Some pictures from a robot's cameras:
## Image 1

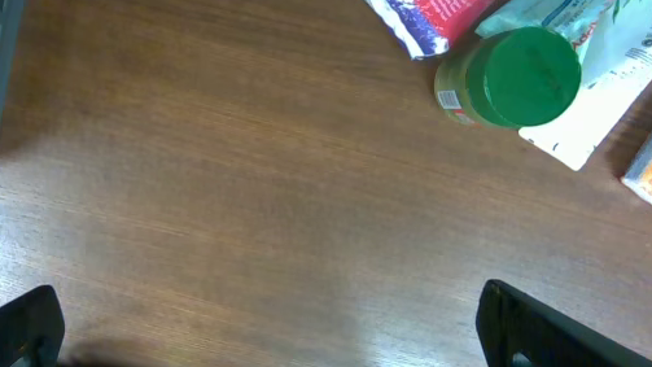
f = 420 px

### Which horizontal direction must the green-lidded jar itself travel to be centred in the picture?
Left.

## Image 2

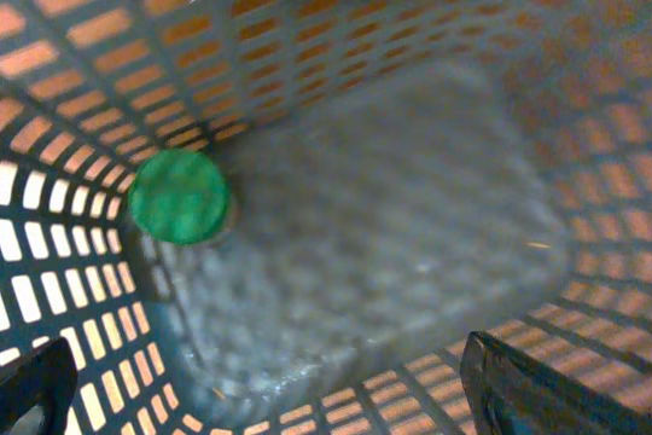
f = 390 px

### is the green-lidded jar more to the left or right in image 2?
Left.

